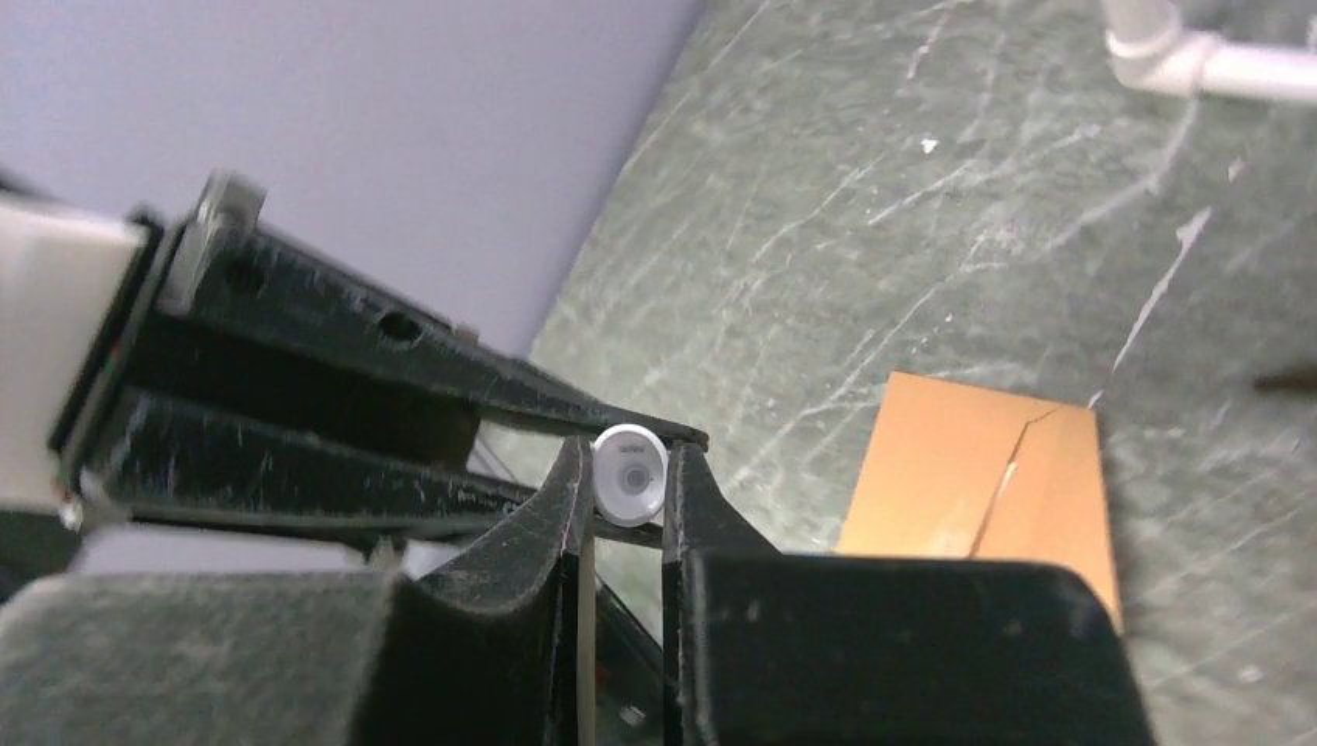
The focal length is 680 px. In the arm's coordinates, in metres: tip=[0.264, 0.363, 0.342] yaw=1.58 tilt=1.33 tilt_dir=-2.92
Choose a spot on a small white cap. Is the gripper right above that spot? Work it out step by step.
Small white cap: at (628, 446)
Where the gripper would land: (644, 454)
Error right in the picture ≈ -0.001 m
Error up in the picture ≈ 0.001 m
Picture right, in the arm's axes = (cos(yaw), sin(yaw)) = (cos(1.58), sin(1.58)) = (-0.009, 1.000)
Picture up, in the arm's axes = (-sin(yaw), cos(yaw)) = (-1.000, -0.009)
Move = error right × picture right + error up × picture up = -0.001 × (-0.009, 1.000) + 0.001 × (-1.000, -0.009) = (-0.001, -0.001) m
Goal = tip + move = (0.264, 0.363) + (-0.001, -0.001) = (0.263, 0.362) m
Distance to move = √((-0.001)² + (-0.001)²) = 0.001 m
Lined up (within 0.02 m)? 0.001 < 0.02, so yes
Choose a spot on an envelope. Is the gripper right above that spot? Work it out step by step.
Envelope: at (980, 473)
Where the gripper would land: (644, 454)
Error right in the picture ≈ -0.023 m (measured in the arm's xy plane; from this camera angle, the point appears right of the landing spot)
Error up in the picture ≈ 0.055 m (measured in the arm's xy plane; from this camera angle, the point appears below the landing spot)
Picture right, in the arm's axes = (cos(yaw), sin(yaw)) = (cos(1.58), sin(1.58)) = (-0.009, 1.000)
Picture up, in the arm's axes = (-sin(yaw), cos(yaw)) = (-1.000, -0.009)
Move = error right × picture right + error up × picture up = -0.023 × (-0.009, 1.000) + 0.055 × (-1.000, -0.009) = (-0.055, -0.023) m
Goal = tip + move = (0.264, 0.363) + (-0.055, -0.023) = (0.209, 0.340) m
Distance to move = √((-0.055)² + (-0.023)²) = 0.060 m
Lined up (within 0.02 m)? 0.060 ≥ 0.02, so no
